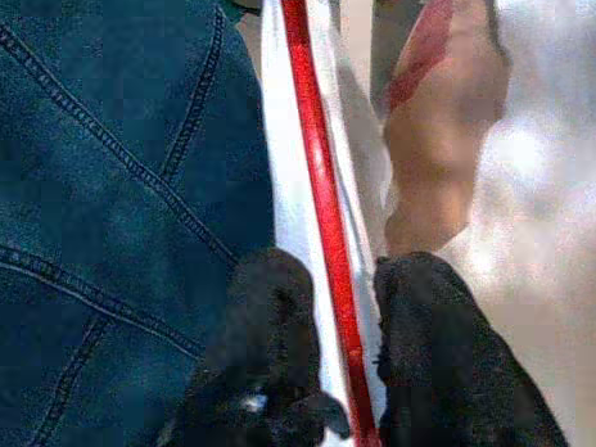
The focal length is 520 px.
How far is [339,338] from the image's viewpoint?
0.101m

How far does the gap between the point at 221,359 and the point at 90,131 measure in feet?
0.724

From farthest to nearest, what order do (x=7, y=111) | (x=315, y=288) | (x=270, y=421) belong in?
(x=7, y=111) → (x=315, y=288) → (x=270, y=421)

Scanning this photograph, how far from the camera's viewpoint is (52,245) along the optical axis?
0.247 metres

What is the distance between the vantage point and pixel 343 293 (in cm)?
10.6

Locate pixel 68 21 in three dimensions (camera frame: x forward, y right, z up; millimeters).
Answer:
(246, -106, 93)

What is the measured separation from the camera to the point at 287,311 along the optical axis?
79 millimetres

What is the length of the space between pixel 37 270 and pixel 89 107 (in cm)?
8.2

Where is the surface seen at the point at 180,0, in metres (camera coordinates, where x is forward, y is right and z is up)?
(0.301, -0.067, 0.126)

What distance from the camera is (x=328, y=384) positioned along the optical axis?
0.304ft

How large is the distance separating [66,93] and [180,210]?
9.8cm

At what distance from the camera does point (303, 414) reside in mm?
66

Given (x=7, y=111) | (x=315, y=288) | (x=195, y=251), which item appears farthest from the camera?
(x=195, y=251)

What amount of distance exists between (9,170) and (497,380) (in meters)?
0.226

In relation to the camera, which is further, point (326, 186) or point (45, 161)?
point (45, 161)

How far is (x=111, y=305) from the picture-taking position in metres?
0.284

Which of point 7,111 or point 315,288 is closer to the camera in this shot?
point 315,288

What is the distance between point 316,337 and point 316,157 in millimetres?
46

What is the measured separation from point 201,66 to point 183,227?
0.324 feet

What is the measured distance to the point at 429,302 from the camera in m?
0.077

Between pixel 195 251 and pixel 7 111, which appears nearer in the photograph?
pixel 7 111

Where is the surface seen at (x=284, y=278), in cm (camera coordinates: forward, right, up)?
(8.6, -0.2, -0.9)

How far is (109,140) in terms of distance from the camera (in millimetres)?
272
